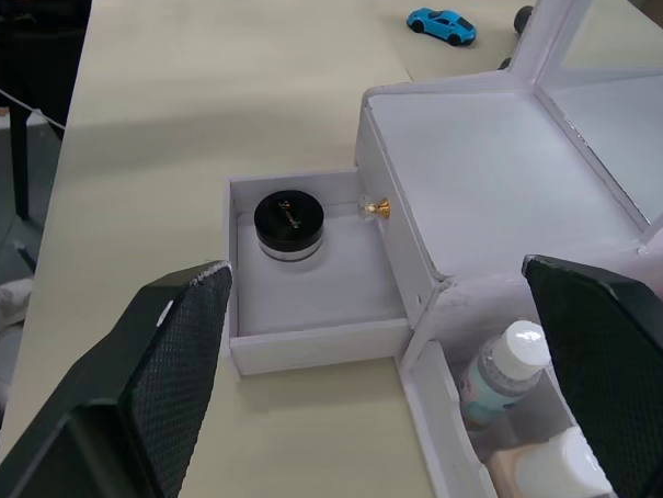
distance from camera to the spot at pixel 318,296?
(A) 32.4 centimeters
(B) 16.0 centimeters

(A) 32.4 centimeters

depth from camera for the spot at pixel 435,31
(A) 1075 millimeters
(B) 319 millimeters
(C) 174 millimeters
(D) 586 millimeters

(D) 586 millimeters

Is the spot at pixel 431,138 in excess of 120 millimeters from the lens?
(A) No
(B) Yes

(B) Yes

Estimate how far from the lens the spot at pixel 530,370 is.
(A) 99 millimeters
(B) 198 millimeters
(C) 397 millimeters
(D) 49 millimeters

(B) 198 millimeters

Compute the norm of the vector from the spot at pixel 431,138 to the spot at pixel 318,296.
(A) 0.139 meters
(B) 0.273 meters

(A) 0.139 meters

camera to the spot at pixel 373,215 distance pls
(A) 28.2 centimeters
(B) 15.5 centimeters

(A) 28.2 centimeters

